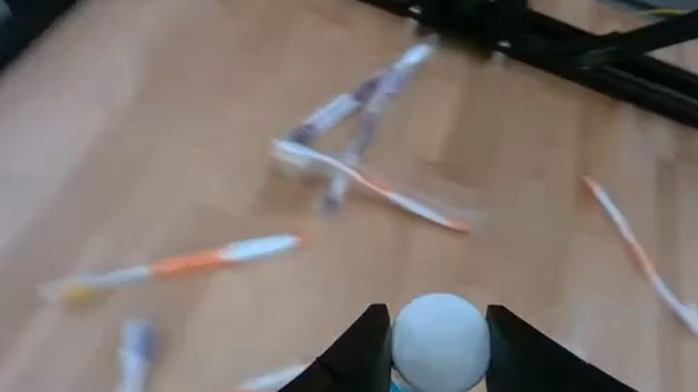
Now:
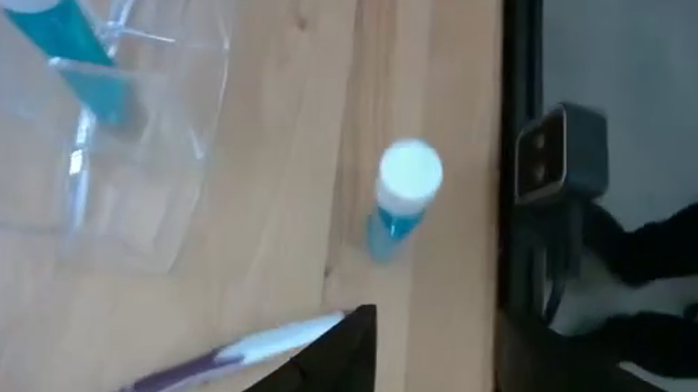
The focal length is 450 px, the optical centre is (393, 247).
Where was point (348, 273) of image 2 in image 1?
out of view
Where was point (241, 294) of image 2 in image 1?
out of view
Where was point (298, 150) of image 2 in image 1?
out of view
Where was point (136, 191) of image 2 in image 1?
out of view
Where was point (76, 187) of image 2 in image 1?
out of view
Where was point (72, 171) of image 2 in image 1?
out of view
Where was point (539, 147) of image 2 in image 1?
out of view
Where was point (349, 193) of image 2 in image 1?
out of view
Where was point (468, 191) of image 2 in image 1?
out of view
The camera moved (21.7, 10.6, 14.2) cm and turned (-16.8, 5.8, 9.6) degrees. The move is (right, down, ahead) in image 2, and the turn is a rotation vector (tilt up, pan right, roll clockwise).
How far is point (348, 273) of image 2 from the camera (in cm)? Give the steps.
In image 1: out of view, so can't triangulate
Depth ≈ 24.3 cm
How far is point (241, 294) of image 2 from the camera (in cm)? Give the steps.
In image 1: out of view, so can't triangulate
Depth ≈ 22.7 cm
